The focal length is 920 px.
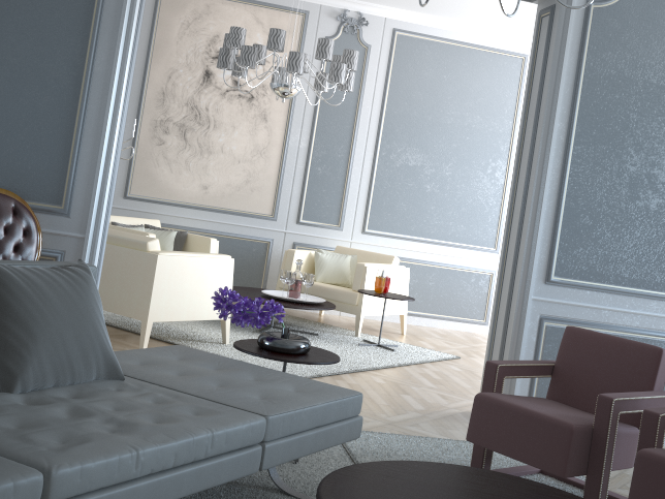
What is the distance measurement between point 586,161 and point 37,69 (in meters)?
2.64

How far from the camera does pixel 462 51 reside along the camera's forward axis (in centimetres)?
812

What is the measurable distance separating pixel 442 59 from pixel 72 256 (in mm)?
4831

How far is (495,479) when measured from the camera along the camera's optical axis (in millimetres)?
2771

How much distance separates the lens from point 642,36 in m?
4.54

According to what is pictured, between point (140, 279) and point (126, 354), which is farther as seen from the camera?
point (140, 279)

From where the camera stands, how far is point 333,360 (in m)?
3.50

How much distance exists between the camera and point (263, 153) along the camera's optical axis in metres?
7.87

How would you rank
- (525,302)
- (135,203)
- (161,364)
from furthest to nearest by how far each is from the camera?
(135,203)
(525,302)
(161,364)

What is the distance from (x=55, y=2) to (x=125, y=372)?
6.38 ft

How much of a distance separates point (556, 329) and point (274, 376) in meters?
1.93

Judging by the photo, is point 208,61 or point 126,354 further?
point 208,61

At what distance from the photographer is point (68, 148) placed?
161 inches

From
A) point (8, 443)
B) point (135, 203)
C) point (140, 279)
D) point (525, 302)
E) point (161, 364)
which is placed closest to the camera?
point (8, 443)

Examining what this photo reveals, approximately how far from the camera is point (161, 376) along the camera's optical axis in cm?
289

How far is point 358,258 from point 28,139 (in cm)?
391

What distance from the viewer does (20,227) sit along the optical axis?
12.8ft

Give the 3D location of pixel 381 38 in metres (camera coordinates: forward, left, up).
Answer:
(7.98, -0.43, 1.86)

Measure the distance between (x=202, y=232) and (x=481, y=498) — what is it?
5536 mm

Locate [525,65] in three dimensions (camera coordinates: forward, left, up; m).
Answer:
(8.23, -1.76, 1.68)

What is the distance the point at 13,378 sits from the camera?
95.3 inches

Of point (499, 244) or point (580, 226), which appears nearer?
point (580, 226)

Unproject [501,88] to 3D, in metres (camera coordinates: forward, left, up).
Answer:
(8.21, -1.54, 1.47)
